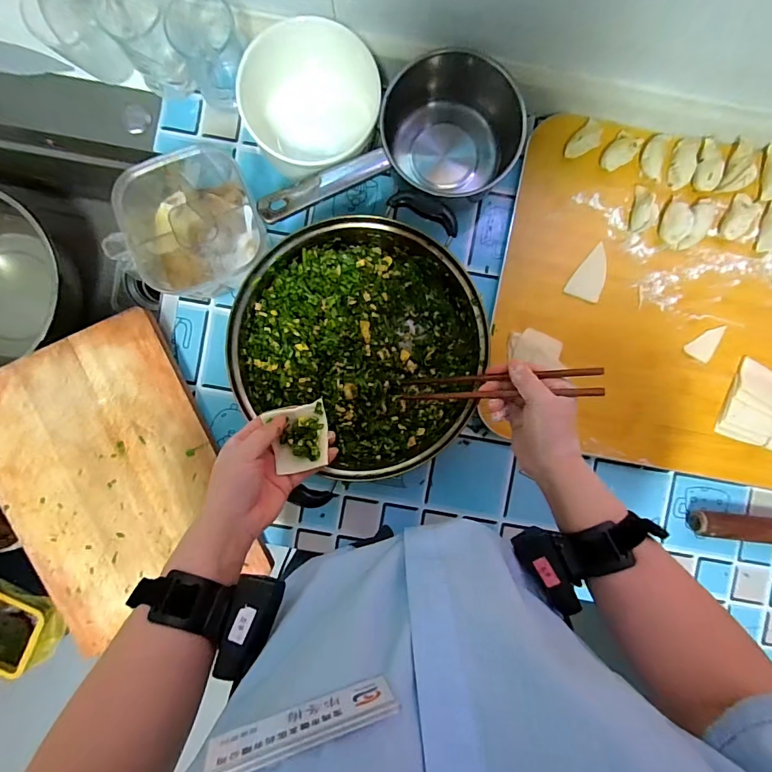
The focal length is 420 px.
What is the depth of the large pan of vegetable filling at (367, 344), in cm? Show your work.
Opposite edges: (357, 216), (357, 482)
Real size ≈ 30.2 cm
Size in the image = 482 − 216 = 266 px
Distance from the camera = focal length × real size / size in the image = 420 × 30.2 / 266 = 47.7 cm
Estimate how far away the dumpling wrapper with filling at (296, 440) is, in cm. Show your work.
Opposite edges: (290, 406), (306, 471)
Real size ≈ 6.4 cm
Size in the image = √((306 − 290)² + (471 − 406)²) = 67 px
Distance from the camera = focal length × real size / size in the image = 420 × 6.4 / 67 = 40.1 cm
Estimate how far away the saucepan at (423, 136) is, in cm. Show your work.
Opposite edges: (269, 224), (462, 49)
Real size ≈ 28.7 cm
Size in the image = √((462 − 269)² + (224 − 49)²) = 261 px
Distance from the camera = focal length × real size / size in the image = 420 × 28.7 / 261 = 46.2 cm
